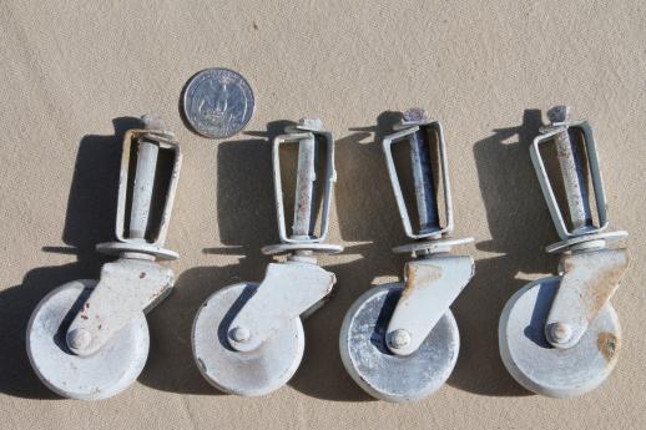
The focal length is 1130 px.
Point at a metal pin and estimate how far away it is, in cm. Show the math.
Pixel: (571, 173)
Endpoints: (556, 106), (584, 231)
Size in the image = √((584 − 556)² + (231 − 106)²) = 128 px
Physical size ≈ 4.3 cm
Depth = focal length × physical size ÷ size in the image = 1130 × 4.3 ÷ 128 = 38.0 cm
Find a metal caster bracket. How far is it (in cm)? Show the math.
Pixel: (576, 278)
Endpoints: (561, 395), (569, 109)
Size in the image = √((569 − 561)² + (395 − 109)²) = 286 px
Physical size ≈ 9.5 cm
Depth = focal length × physical size ÷ size in the image = 1130 × 9.5 ÷ 286 = 37.5 cm
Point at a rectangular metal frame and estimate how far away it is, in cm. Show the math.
Pixel: (326, 186)
Endpoints: (303, 242), (306, 131)
Size in the image = √((306 − 303)² + (242 − 131)²) = 111 px
Physical size ≈ 3.7 cm
Depth = focal length × physical size ÷ size in the image = 1130 × 3.7 ÷ 111 = 37.7 cm
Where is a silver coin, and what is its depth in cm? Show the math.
Pixel: (218, 102)
Endpoints: (183, 104), (255, 101)
Size in the image = √((255 − 183)² + (104 − 101)²) = 72 px
Physical size ≈ 2.5 cm
Depth = focal length × physical size ÷ size in the image = 1130 × 2.5 ÷ 72 = 39.2 cm
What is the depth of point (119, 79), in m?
0.405
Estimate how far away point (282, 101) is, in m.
0.404
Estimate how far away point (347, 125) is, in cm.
40.2
